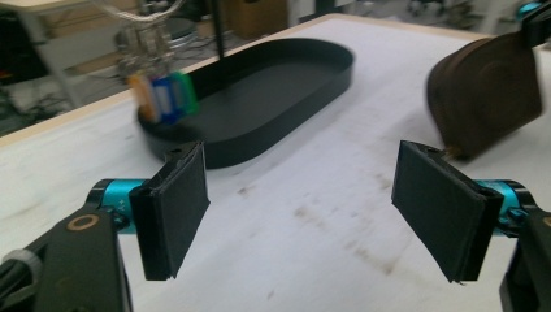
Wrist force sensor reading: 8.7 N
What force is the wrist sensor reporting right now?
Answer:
The wrist force sensor reads 8.7 N.
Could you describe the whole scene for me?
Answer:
The view looks out between two gripper fingers with black pads and teal parts, over a white, slightly stained work surface. A dark tray with rounded ends sits toward the back, with blurry orange, blue and green items near its left end, and a brown object is at the right. Behind the table is a cluttered room with furniture and cables.
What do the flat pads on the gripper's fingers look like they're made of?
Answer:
Black foam or rubber
Check whether the distance from the camera to the pouch near column 487, row 91 exceeds 20 inches.
Answer:
No.
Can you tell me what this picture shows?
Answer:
A robot gripper's two dark pads frame a white tabletop with a dark oval tray, some small colourful items and a brown object on it or just above it.
